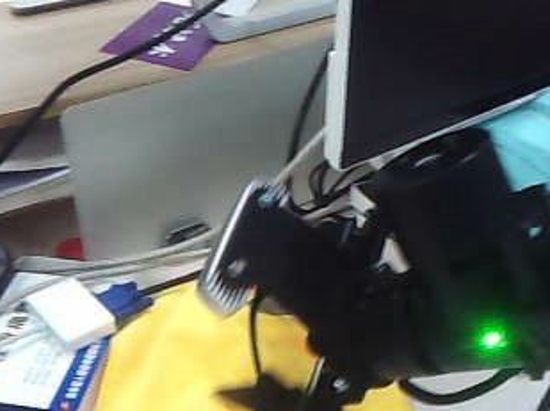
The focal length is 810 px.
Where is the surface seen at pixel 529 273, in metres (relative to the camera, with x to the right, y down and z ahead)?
(0.110, 0.029, 0.342)

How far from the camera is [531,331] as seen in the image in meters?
0.345

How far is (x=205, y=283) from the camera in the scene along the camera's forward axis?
0.408 meters

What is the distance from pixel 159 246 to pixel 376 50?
1.029 ft

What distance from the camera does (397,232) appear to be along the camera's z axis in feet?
1.202

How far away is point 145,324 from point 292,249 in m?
0.234

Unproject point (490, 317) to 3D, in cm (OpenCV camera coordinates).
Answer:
(9.8, 5.1, 35.9)

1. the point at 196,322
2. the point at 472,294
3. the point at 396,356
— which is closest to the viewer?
the point at 472,294

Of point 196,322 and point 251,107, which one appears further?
point 251,107

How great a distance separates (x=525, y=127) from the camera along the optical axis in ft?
2.345

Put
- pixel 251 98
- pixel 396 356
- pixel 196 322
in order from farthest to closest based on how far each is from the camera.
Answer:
pixel 251 98 → pixel 196 322 → pixel 396 356

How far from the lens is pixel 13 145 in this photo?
0.646 m

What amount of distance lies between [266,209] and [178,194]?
289mm

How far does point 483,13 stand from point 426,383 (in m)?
0.263

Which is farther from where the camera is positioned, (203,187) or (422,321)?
(203,187)

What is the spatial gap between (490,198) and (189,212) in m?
0.405

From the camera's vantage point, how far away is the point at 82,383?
57.1 cm

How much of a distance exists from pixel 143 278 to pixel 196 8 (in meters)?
0.264

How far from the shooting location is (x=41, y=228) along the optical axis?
708 millimetres

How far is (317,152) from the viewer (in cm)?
72.4

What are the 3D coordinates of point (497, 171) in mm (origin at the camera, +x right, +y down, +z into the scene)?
(97, -15, 349)

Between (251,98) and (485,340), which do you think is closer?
(485,340)

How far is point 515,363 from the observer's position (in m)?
0.366
